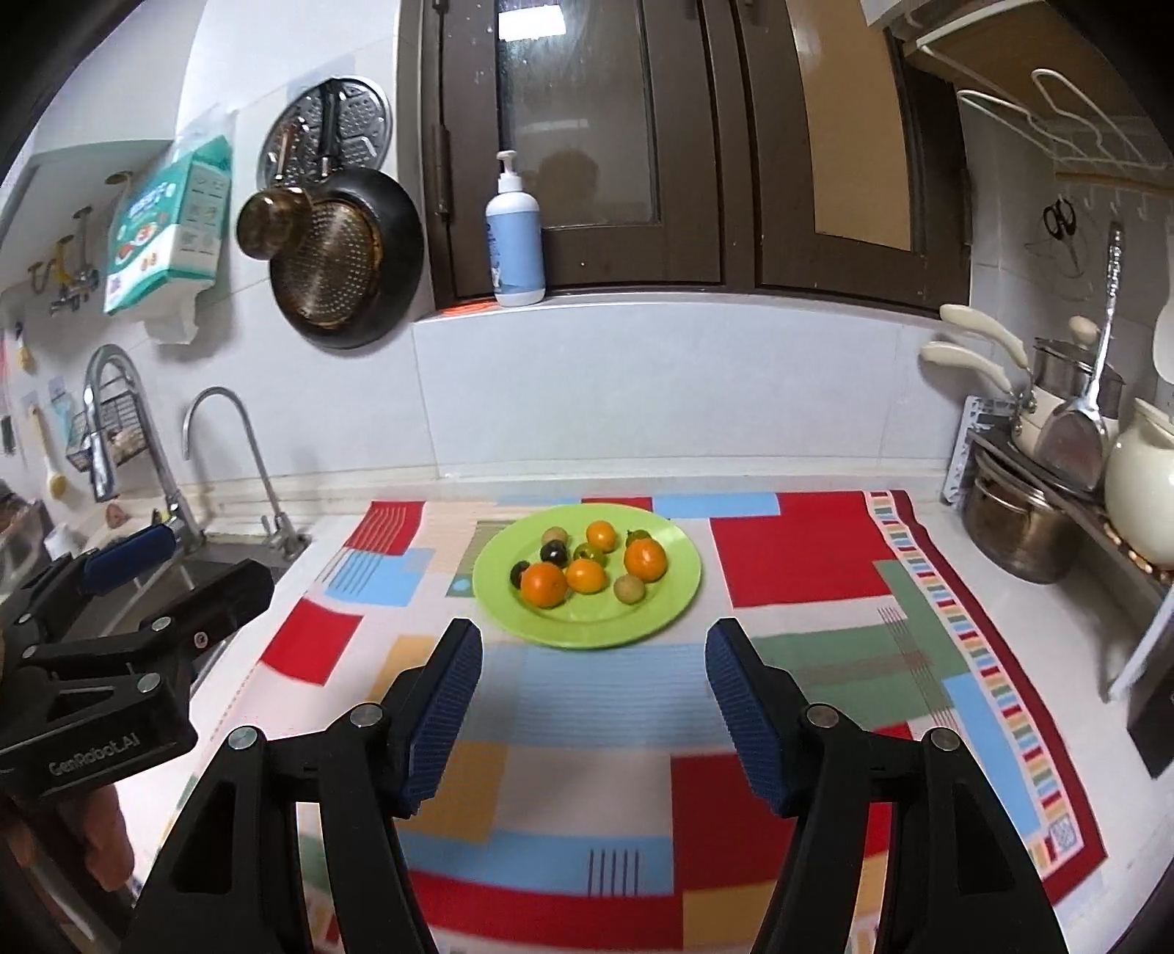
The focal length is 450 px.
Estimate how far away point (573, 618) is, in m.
0.387
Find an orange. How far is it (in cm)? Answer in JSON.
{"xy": [544, 584], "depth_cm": 38.7}
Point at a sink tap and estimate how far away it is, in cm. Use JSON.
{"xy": [283, 538], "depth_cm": 50.5}
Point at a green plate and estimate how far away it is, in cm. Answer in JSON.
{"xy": [596, 621], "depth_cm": 38.3}
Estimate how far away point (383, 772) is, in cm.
6.3
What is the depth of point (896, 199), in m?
0.404
